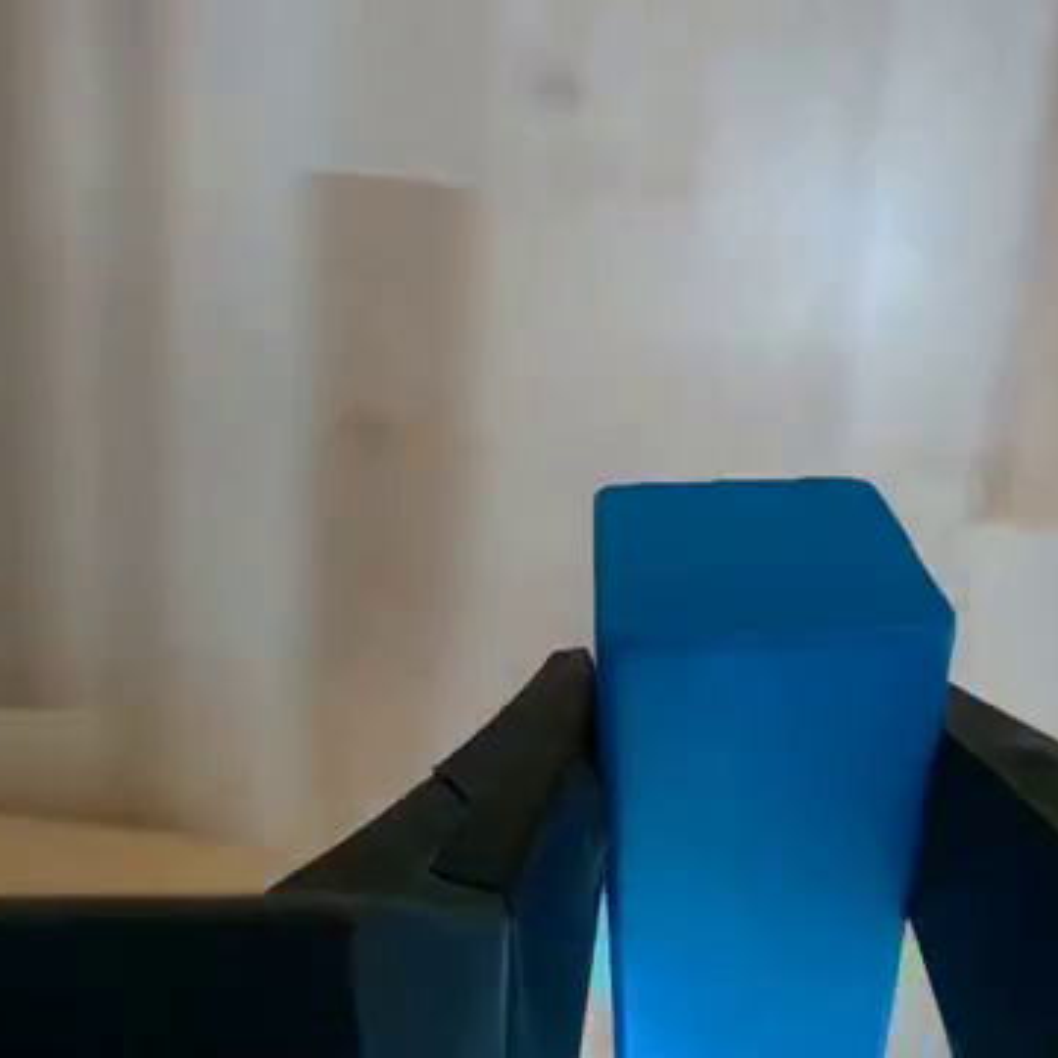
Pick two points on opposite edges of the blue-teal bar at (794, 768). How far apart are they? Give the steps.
Real size ≈ 2.8 cm
Edge pixels: (603, 768), (927, 768)
Size in pixels = 927 − 603 = 324 px
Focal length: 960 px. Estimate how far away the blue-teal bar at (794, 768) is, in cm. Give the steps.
Depth = focal length × real size ÷ size in pixels = 960 × 2.8 ÷ 324 = 8.3 cm
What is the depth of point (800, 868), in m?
0.09
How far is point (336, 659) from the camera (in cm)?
24.5
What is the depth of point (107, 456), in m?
0.23
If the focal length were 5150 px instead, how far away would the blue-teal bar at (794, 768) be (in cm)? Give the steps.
Depth = focal length × real size ÷ size in pixels = 5150 × 2.8 ÷ 324 = 44.5 cm
